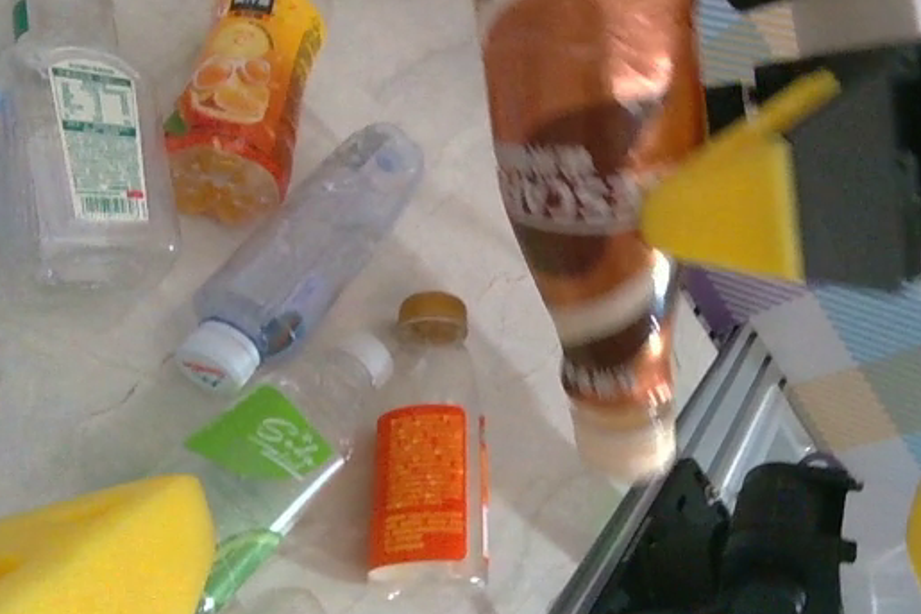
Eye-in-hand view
Q: Is it wrong to say that the brown cap near (x=433, y=315) sits right of the white cap near (x=219, y=355) from the camera's point of view?
A: no
Q: To get the brown cap near (x=433, y=315) farther from the gripper, should someone slide it left or right in the camera image?
A: left
